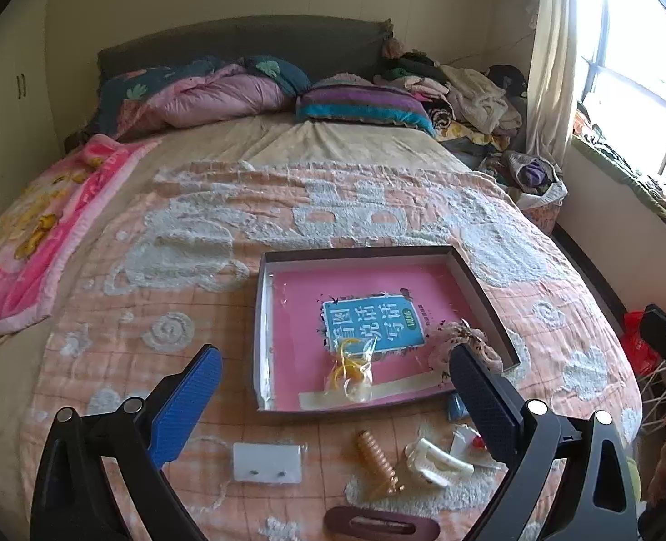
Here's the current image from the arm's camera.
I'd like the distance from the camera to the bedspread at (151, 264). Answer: 15.6 inches
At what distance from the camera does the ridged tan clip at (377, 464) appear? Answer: 8.5 inches
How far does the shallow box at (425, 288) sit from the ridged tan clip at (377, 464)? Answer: 10.3 inches
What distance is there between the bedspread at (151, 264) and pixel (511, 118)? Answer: 78.0 inches
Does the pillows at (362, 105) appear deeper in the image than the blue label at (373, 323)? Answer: Yes
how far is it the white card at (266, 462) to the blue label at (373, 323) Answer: 8.3 inches
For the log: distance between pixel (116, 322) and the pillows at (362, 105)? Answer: 44.2 inches
